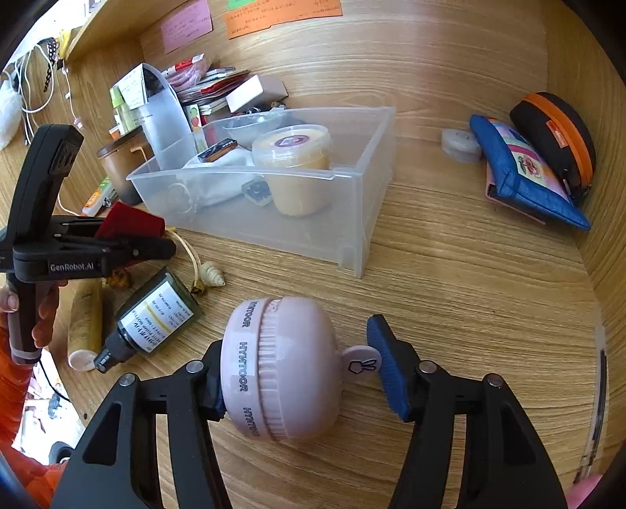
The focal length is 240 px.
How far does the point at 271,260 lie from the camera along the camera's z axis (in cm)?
18.7

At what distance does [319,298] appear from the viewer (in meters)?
0.157

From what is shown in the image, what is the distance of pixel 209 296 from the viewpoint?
0.170 meters

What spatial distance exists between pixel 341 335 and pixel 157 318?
11.2 cm

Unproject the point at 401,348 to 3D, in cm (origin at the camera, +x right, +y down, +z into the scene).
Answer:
(3.7, 3.5, 8.7)

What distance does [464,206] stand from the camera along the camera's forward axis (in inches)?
7.93

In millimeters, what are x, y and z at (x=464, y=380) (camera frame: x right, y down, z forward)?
(58, 44, 68)

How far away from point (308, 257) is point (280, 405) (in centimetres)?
12.8

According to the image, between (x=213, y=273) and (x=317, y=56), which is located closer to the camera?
(x=213, y=273)

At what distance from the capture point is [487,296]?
0.134 meters

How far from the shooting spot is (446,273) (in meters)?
0.154

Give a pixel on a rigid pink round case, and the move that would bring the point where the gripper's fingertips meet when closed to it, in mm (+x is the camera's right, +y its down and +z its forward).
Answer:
(280, 368), offset (-10, -4, -62)

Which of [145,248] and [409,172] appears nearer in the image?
[145,248]

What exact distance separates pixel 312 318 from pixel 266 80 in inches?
14.59

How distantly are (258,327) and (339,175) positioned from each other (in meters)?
0.079

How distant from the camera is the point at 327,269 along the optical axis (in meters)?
0.174

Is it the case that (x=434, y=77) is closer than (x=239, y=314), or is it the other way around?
(x=239, y=314)

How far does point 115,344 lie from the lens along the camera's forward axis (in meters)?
0.110
